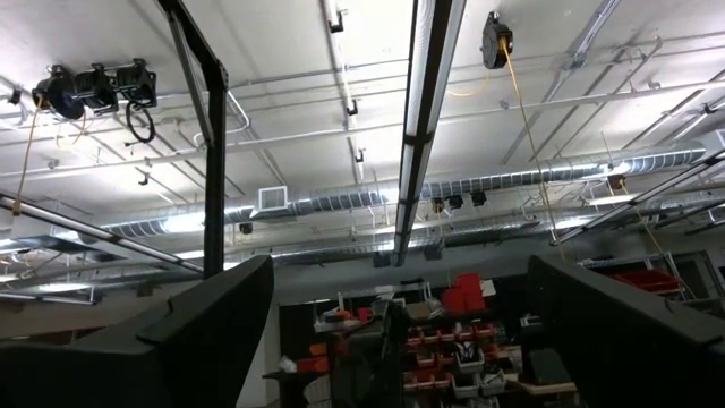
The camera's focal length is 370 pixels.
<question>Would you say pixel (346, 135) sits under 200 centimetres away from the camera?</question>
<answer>no</answer>
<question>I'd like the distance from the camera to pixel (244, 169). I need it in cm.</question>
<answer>353.5 centimetres</answer>
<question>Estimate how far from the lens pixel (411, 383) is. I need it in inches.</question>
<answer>93.1 inches</answer>
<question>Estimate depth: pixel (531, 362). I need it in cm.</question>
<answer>237.4 centimetres</answer>
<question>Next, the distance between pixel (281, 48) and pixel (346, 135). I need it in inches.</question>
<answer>41.0 inches</answer>
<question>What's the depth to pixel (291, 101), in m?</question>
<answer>2.743 metres</answer>
